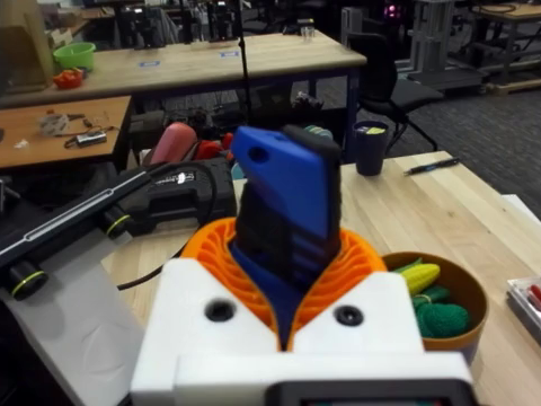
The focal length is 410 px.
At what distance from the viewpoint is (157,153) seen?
110.7 centimetres

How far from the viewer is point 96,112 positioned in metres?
1.720

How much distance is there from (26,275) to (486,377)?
485 mm

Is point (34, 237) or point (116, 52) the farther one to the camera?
point (116, 52)

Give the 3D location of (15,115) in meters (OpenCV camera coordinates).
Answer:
(-1.075, -0.369, 1.739)

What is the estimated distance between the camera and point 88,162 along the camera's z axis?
4.504ft

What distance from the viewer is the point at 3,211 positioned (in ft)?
2.736

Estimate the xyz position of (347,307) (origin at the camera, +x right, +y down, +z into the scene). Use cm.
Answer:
(2.2, 3.0, 11.8)

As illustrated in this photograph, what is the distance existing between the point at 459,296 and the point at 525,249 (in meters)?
0.246

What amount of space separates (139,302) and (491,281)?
1.716 ft

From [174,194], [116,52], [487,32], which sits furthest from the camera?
[487,32]

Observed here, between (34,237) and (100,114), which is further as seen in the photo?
(100,114)

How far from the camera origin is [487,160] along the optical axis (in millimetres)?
2616

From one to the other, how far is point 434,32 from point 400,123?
1.727 metres

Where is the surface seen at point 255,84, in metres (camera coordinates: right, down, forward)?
(-0.078, -0.613, 2.114)

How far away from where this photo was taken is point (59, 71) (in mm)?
2214

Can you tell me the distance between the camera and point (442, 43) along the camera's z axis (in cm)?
380.3

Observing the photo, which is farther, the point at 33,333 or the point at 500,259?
the point at 500,259

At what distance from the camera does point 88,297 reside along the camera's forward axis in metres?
0.292

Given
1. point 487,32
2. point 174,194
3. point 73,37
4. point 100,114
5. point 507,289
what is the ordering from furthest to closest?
point 487,32, point 73,37, point 100,114, point 174,194, point 507,289

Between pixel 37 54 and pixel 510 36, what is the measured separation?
3.770 m

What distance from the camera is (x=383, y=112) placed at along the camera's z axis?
8.092 ft

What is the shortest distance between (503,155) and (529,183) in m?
0.374
